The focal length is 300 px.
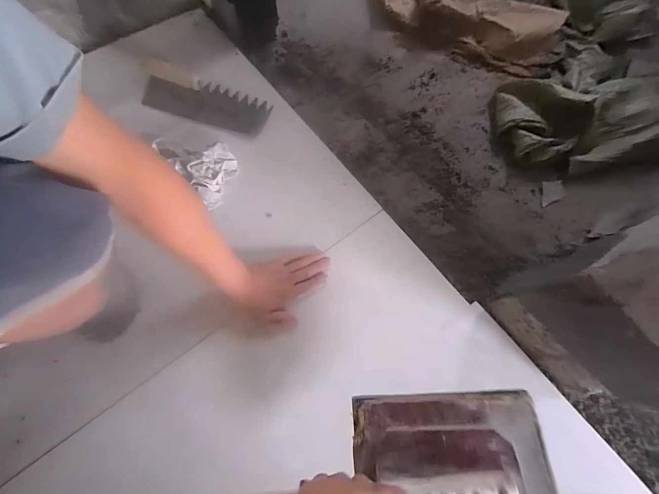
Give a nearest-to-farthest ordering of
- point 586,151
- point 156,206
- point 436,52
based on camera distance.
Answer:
point 156,206 → point 586,151 → point 436,52

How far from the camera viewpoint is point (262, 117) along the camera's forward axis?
0.672 metres

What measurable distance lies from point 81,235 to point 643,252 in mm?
497

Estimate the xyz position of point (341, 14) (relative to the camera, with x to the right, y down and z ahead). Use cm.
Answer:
(3.4, -67.1, 87.4)

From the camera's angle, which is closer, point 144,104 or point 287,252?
point 287,252

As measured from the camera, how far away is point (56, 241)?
20.4 centimetres

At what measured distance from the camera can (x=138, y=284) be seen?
532mm

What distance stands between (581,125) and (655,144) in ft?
0.638

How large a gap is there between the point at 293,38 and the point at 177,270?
27.64 inches

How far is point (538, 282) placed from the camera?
1.405ft

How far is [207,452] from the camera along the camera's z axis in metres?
0.517

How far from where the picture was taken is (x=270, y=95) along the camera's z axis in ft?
2.233

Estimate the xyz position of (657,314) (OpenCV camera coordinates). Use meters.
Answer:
(0.343, 0.071, 0.317)

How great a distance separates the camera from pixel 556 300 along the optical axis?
412 mm

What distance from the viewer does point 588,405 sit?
1.733 ft

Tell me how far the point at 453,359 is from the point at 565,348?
0.553 feet

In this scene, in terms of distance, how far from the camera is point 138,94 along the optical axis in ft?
2.122

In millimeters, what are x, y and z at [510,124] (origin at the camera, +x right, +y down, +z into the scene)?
(448, -302, 748)

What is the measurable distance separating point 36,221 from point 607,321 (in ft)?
1.865

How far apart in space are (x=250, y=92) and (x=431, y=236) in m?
0.514

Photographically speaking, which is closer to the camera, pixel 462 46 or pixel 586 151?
pixel 586 151

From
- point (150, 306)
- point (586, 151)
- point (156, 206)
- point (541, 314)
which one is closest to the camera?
point (156, 206)

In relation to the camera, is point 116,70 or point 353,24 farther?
point 353,24
